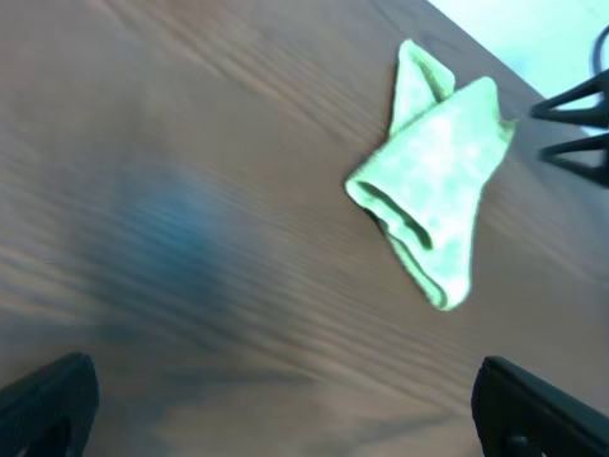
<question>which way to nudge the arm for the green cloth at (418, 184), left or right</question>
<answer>right</answer>
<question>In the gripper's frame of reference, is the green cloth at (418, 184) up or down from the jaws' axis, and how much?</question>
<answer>down 3.1 cm</answer>
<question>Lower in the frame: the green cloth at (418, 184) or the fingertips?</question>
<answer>the fingertips</answer>
